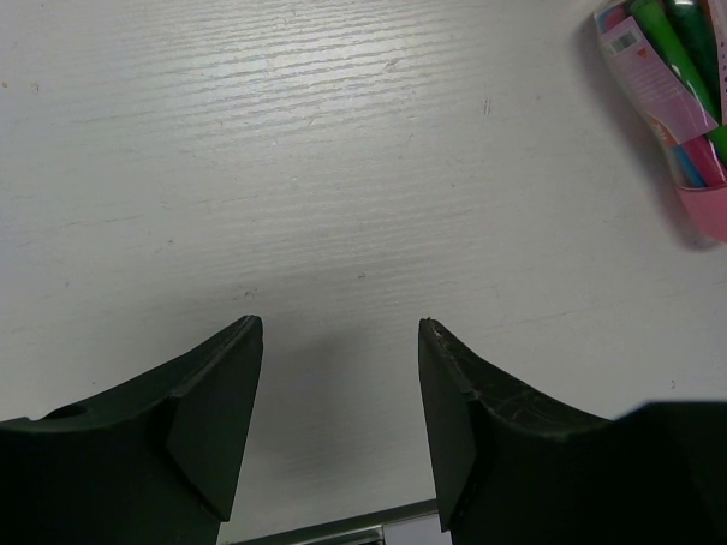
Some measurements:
Prompt: What's the distance from my viewpoint to the spot at [559, 316], in centimeters?
Response: 24.9 cm

Prompt: Seen from the camera, which is farther off, the spot at [582, 241] or the spot at [292, 1]?
Response: the spot at [582, 241]

Prompt: I want to know how far the spot at [536, 528] is from the camera. Use centimeters.
Response: 5.7 cm

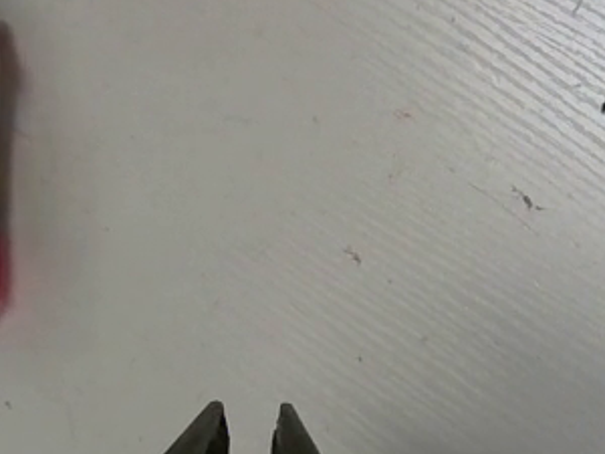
Prompt: What's the distance from my viewpoint to the spot at [132, 47], in centimeters?
Response: 32.5 cm

Prompt: I want to know how far the spot at [261, 13] is from the camera. Use centimeters.
Response: 30.3 cm

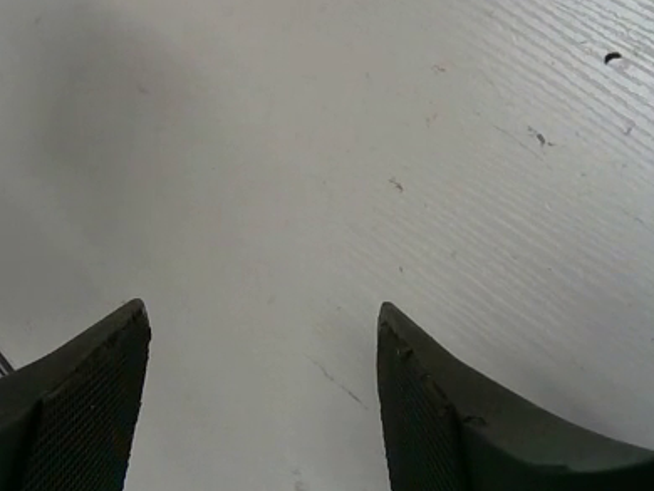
Prompt: What's the distance from my viewpoint to the spot at [145, 490], in centimeters?
Response: 36.9 cm

Prompt: I want to know how far the spot at [227, 59] is from the camera. Use centimeters.
Response: 33.0 cm

